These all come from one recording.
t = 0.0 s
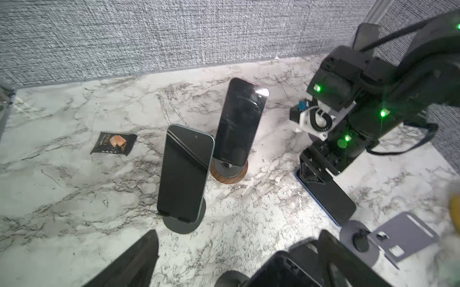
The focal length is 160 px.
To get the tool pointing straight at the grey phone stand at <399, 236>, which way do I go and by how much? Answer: right: 11.0 inches; down: 6.5 inches
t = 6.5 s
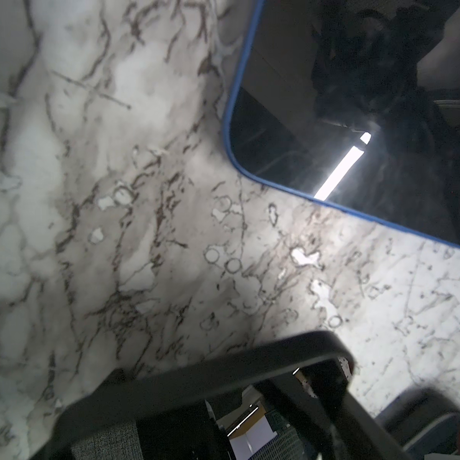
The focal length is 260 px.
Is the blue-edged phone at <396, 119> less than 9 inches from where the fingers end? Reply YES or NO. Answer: YES
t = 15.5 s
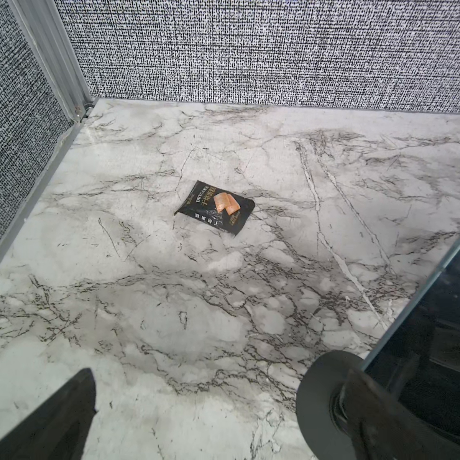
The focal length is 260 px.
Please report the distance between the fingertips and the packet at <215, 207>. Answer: 7.9 inches
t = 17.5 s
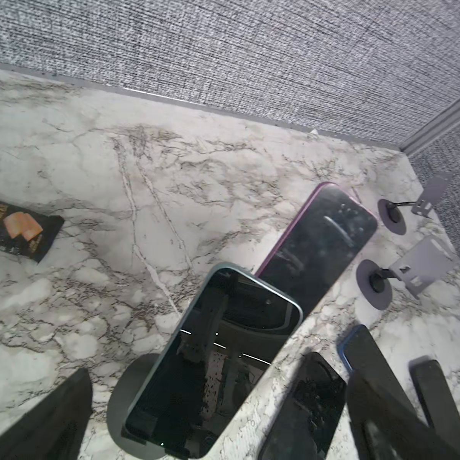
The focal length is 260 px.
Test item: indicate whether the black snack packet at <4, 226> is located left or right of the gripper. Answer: left
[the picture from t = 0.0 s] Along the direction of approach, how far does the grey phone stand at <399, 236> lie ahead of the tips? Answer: 4.6 inches
